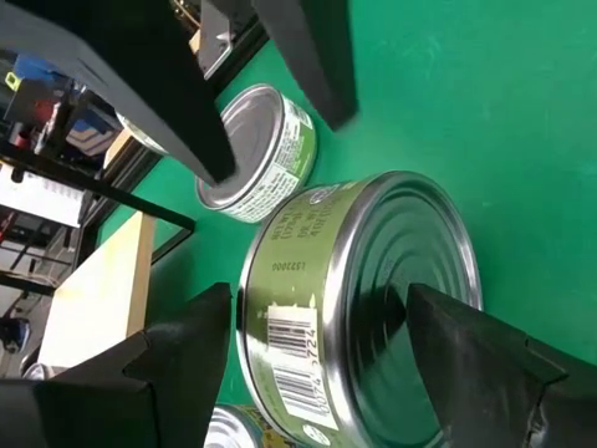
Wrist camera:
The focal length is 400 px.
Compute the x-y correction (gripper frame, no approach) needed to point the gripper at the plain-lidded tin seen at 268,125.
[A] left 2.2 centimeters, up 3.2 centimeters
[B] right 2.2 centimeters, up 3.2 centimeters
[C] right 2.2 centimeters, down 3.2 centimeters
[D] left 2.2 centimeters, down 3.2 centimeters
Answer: [A]
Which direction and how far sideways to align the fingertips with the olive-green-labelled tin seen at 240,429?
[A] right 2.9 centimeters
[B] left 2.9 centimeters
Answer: [B]
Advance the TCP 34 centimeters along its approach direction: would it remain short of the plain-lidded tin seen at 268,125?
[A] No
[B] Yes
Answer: [A]
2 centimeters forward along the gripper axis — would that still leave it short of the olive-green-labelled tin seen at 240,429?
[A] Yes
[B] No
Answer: [A]
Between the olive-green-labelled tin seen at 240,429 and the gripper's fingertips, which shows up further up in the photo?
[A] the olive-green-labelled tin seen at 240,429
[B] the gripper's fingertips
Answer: [B]
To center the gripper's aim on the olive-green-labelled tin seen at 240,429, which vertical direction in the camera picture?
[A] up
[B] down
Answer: [B]
